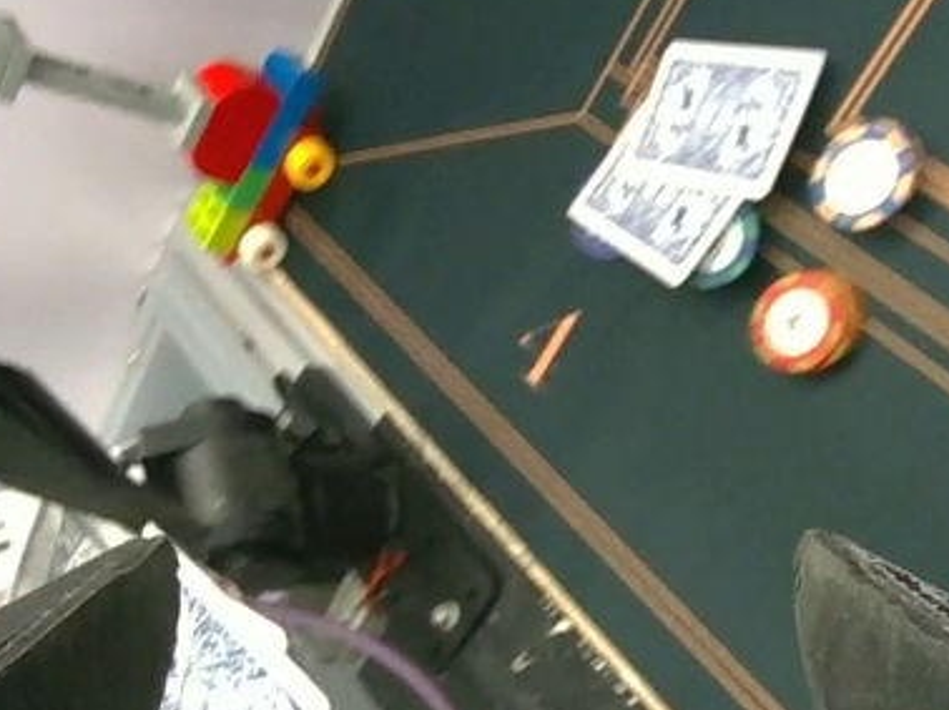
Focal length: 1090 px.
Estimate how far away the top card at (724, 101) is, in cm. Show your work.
Real size ~ 6.7 cm
Endpoints: (706, 189), (736, 46)
Size in pixels = sqrt((736 - 706)**2 + (189 - 46)**2) = 146 px
Distance = focal length * real size / size in pixels = 1090 * 6.7 / 146 = 50.0 cm
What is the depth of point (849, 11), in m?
0.45
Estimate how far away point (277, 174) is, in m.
0.67
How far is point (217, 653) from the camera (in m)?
0.25
